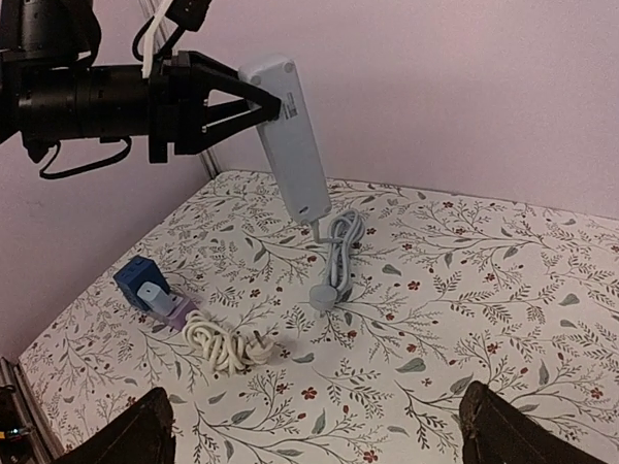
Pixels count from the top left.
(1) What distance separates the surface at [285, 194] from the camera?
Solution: Somewhere near 32.5 cm.
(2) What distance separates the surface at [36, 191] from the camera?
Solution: Somewhere near 57.2 cm.
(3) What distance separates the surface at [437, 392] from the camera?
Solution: Somewhere near 33.3 cm.
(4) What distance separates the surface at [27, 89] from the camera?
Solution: Somewhere near 18.0 cm.
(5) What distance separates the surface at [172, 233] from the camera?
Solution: Somewhere near 74.1 cm.
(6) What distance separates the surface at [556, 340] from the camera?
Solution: Somewhere near 32.8 cm.
